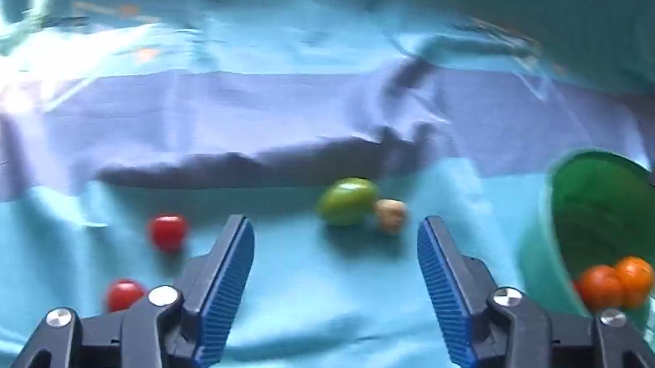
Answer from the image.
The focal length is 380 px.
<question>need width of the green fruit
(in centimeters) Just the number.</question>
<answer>4.1</answer>
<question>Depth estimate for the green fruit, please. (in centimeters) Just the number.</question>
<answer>26.8</answer>
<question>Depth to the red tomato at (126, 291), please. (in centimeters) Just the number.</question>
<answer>18.8</answer>
